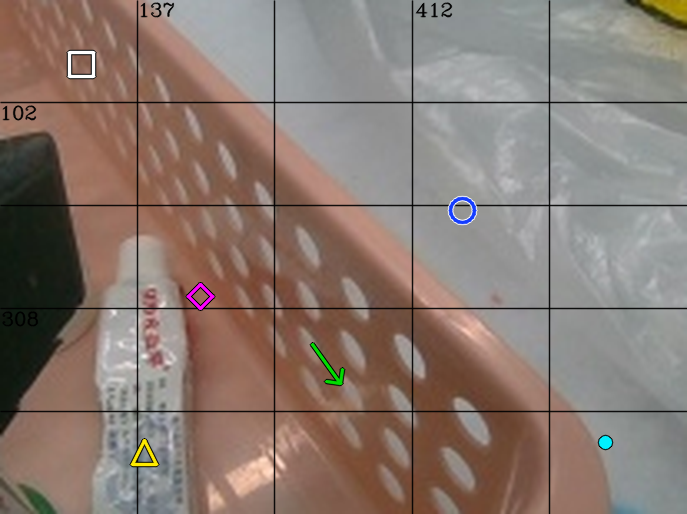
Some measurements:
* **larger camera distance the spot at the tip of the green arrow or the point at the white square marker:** The point at the white square marker
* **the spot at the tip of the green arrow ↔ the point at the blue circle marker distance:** 9.8 cm
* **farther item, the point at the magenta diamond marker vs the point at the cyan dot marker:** The point at the magenta diamond marker
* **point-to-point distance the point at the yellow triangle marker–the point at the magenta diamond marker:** 5.6 cm
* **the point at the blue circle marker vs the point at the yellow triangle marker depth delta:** 6.7 cm
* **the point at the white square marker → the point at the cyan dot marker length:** 18.7 cm
